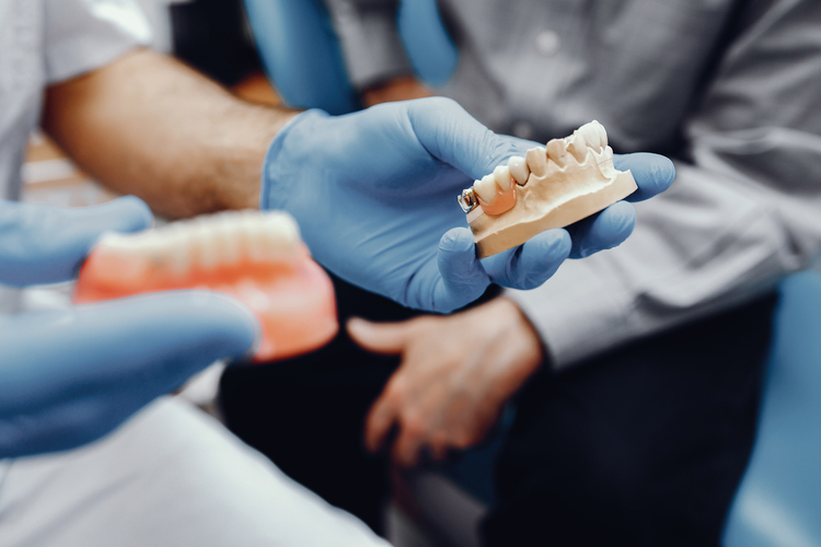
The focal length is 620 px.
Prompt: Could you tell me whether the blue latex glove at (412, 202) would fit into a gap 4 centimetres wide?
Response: Nope

